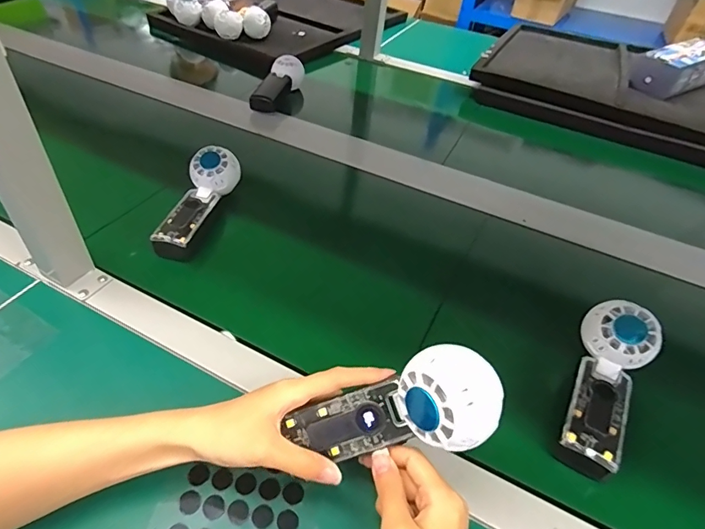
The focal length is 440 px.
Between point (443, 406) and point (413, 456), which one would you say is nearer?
point (443, 406)

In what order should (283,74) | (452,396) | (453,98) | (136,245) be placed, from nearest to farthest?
(452,396) < (136,245) < (283,74) < (453,98)

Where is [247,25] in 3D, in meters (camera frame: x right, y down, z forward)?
(-0.242, -0.548, 0.991)

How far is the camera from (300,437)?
0.325m

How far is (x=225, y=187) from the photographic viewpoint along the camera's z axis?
575 mm

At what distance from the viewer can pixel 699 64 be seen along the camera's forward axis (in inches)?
34.04

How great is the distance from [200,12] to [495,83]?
705mm

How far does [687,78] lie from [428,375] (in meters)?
0.933

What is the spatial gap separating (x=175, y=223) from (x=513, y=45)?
0.929m

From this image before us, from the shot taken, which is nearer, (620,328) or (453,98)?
(620,328)

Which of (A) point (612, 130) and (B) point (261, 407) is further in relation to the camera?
(A) point (612, 130)

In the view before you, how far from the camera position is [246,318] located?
0.528 meters

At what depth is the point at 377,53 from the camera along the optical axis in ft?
3.340

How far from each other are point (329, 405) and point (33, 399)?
27.2 cm

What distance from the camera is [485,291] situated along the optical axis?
53.11 inches

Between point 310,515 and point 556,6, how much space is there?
2779 mm

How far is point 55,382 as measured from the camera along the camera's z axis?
1.275 feet

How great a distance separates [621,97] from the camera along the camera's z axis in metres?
0.860

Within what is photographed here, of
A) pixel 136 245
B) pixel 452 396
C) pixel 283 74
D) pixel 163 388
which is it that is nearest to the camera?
pixel 452 396

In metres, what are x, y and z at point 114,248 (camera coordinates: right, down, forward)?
(-0.288, -0.019, 0.515)

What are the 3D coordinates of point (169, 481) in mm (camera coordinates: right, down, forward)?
(-141, 166, 332)

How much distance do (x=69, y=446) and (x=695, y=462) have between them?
532 mm

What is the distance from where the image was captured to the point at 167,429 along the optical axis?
30.1 cm
